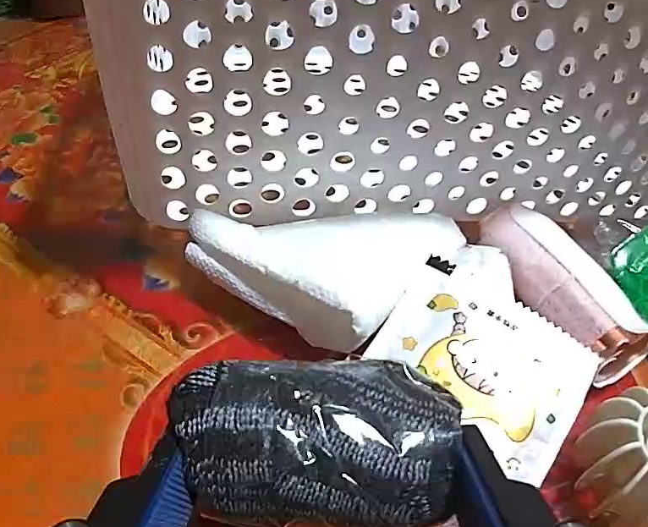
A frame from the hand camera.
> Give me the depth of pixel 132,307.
approx. 0.181 metres
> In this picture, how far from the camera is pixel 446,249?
approx. 0.173 metres
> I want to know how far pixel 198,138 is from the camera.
approx. 0.163 metres
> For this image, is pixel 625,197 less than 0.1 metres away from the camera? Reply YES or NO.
NO
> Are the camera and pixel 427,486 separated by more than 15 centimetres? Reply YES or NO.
NO
